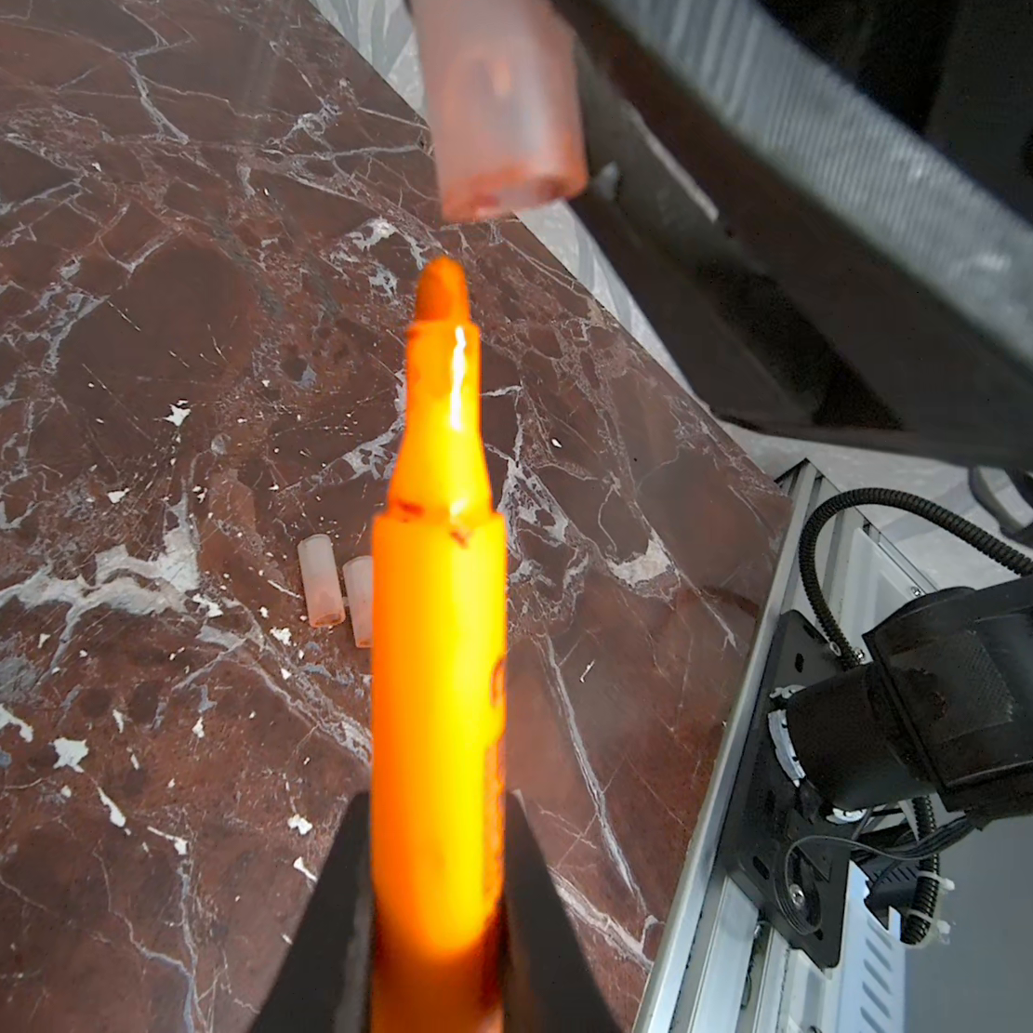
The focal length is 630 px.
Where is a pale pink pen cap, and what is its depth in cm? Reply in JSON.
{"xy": [501, 110], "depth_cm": 5.8}
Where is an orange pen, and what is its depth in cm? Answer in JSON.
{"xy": [438, 593], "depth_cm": 6.2}
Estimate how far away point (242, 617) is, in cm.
25.9
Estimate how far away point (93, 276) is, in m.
0.313
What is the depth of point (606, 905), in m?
0.269
